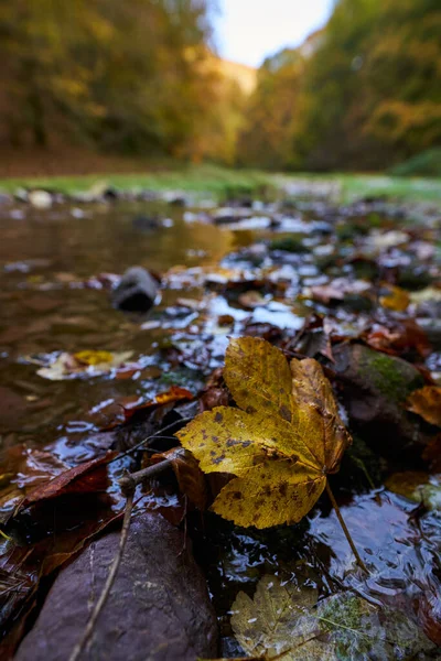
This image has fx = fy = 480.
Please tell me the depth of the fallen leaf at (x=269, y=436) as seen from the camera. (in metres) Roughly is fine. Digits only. 0.27
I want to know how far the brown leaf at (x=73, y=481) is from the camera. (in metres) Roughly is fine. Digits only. 0.30
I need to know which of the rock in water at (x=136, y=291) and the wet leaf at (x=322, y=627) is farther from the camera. rock in water
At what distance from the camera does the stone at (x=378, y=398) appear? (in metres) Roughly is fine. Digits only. 0.37
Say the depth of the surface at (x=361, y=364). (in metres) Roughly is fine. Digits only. 0.39
